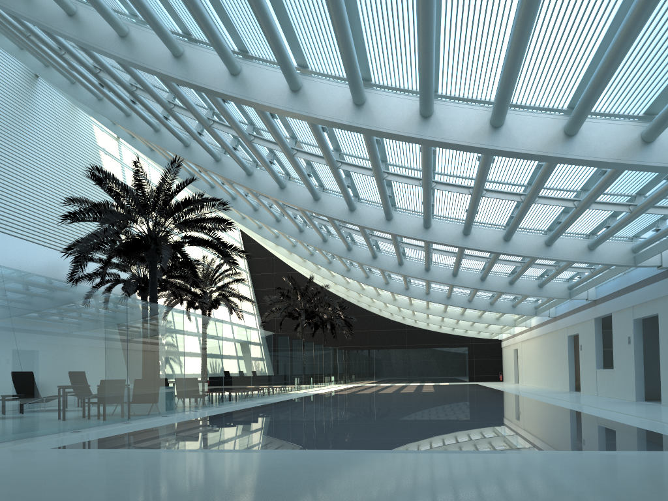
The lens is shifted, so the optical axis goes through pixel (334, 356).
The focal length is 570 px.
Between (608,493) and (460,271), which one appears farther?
(460,271)

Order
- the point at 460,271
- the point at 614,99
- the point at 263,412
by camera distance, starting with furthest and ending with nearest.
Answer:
the point at 614,99, the point at 460,271, the point at 263,412

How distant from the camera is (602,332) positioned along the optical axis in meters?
20.6

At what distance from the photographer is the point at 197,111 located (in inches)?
439

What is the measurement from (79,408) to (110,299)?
2.36 m

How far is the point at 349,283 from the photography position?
32.6 m

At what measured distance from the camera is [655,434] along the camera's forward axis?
8382 mm

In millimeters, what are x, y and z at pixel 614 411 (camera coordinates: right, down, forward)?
(6065, 1201, 12282)

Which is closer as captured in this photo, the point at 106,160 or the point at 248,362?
the point at 248,362

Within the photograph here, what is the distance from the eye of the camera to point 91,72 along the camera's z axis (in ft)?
39.7

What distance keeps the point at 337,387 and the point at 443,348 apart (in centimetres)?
1019

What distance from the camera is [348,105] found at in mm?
7988

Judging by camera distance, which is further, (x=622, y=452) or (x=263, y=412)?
(x=263, y=412)

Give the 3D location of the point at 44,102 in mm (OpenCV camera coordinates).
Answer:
(-11583, -10179, 22770)

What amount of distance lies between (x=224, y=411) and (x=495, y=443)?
8.99 m

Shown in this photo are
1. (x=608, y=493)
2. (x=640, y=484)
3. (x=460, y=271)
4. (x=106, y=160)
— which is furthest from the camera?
(x=106, y=160)

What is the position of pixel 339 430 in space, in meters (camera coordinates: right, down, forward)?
(0.09, 1.27, 9.70)

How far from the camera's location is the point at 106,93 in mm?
14094

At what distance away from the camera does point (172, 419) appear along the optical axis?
1260 centimetres

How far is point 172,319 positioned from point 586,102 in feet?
34.5

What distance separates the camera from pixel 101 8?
7931 mm

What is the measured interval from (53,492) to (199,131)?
11.0 m

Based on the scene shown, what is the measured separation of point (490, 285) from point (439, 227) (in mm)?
6380
